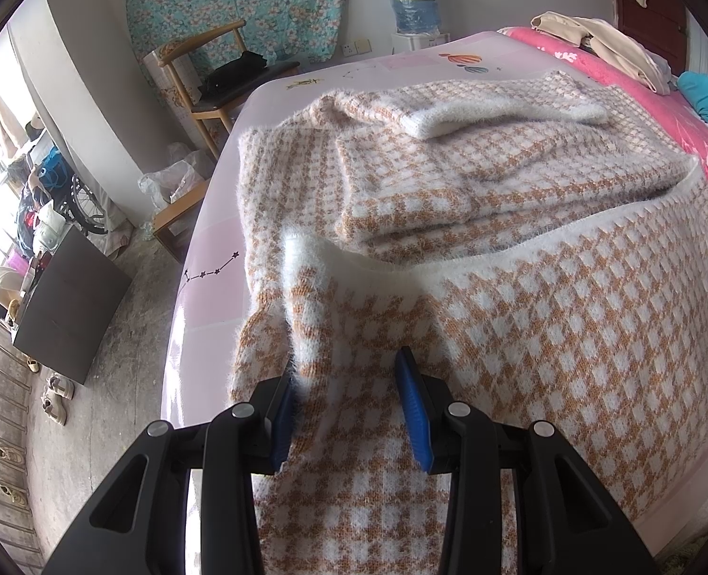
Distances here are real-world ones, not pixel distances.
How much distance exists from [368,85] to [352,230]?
0.338m

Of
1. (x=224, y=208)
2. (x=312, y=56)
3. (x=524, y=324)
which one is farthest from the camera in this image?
(x=312, y=56)

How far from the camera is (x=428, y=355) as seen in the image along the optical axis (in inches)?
4.40

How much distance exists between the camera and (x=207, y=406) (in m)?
0.143

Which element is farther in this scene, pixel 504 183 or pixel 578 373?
pixel 504 183

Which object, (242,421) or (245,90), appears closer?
(242,421)

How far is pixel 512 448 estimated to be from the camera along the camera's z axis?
6.4cm

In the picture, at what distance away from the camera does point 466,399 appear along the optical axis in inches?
3.82

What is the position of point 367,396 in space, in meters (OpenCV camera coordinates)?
(0.005, 0.044, 0.112)

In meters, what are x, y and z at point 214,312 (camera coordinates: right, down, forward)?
(-0.093, 0.017, 0.176)

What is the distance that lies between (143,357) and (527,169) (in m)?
1.090

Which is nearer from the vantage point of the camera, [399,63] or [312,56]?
[399,63]

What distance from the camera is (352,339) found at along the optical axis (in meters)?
0.114

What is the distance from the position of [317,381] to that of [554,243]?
122 mm

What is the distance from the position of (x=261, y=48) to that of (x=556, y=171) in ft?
5.574

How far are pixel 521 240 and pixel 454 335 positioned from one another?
0.222ft

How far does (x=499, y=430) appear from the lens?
0.071m

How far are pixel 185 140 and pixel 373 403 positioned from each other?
174.0 centimetres

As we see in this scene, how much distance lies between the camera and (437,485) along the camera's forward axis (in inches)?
3.45

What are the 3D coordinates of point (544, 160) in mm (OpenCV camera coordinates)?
(122, -81, 144)

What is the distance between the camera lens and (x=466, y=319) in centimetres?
10.8

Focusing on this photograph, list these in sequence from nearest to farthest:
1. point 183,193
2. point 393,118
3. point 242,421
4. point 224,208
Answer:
point 242,421, point 393,118, point 224,208, point 183,193

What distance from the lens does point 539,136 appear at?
0.149 meters
